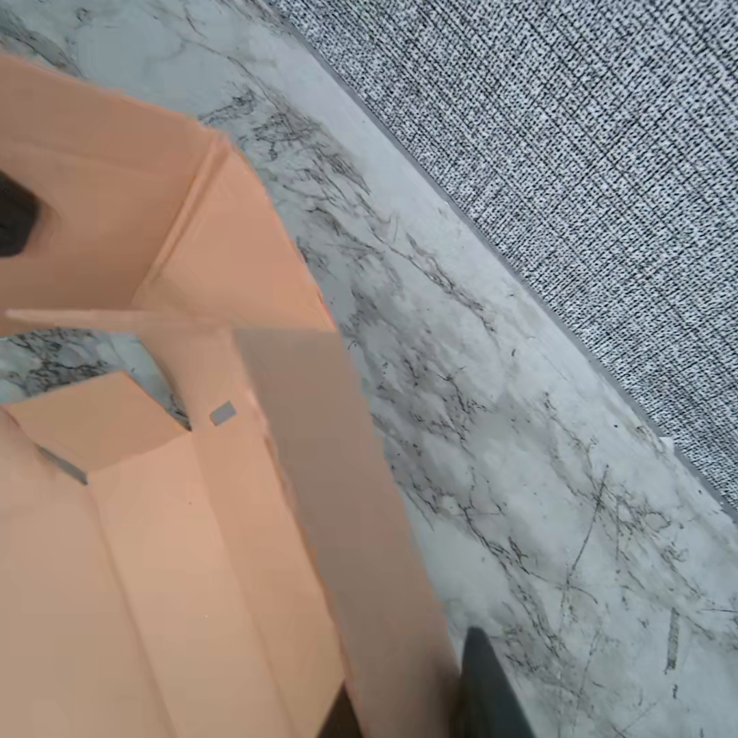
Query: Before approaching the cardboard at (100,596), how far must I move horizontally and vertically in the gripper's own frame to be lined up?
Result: Left: 131 millimetres, down: 58 millimetres
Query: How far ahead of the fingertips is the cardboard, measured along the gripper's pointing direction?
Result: Approximately 65 millimetres
